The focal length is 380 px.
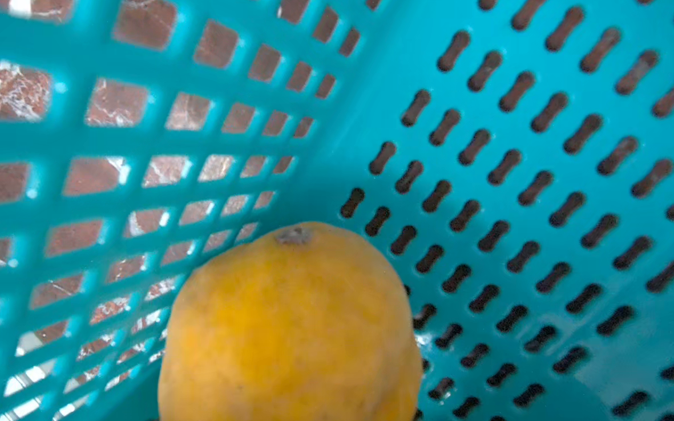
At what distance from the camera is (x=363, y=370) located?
75 millimetres

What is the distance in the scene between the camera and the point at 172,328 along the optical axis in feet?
0.264

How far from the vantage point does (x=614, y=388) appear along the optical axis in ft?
0.382

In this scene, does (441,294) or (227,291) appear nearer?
(227,291)

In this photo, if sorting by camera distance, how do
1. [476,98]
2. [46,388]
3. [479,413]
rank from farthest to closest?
1. [479,413]
2. [476,98]
3. [46,388]

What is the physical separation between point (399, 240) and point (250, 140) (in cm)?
5.9

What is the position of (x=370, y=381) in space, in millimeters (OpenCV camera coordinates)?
(6, 31, 75)

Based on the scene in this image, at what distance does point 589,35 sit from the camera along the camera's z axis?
9.8 centimetres

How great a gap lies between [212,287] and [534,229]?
3.30 inches

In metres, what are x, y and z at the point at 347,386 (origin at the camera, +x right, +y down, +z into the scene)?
(0.001, 0.031, 0.073)

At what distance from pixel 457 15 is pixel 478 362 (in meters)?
0.091

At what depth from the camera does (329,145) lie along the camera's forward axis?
0.113 m

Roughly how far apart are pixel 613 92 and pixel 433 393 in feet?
0.301

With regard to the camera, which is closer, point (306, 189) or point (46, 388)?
point (46, 388)

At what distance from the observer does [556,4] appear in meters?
0.097

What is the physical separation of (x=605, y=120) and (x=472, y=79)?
0.100 ft

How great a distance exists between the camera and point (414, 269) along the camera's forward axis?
0.389 feet

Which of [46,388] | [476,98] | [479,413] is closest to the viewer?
[46,388]

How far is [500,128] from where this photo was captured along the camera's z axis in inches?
4.14

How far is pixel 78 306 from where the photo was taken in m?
0.062

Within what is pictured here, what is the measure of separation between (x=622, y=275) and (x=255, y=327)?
9.4 centimetres

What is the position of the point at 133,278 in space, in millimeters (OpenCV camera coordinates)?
(-41, 13, 73)

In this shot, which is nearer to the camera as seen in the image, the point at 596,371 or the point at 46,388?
the point at 46,388
